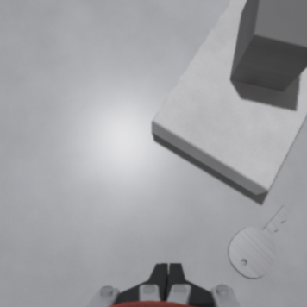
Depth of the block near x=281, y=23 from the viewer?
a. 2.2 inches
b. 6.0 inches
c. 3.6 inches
b. 6.0 inches
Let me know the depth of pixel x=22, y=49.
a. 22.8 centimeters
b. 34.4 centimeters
a. 22.8 centimeters
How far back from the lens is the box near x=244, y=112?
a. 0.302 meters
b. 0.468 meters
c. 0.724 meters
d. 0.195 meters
d. 0.195 meters
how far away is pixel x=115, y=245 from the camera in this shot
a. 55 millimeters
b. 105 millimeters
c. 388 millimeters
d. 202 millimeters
d. 202 millimeters
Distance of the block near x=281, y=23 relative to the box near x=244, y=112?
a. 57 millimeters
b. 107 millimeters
a. 57 millimeters
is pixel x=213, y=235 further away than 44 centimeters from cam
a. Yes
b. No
b. No
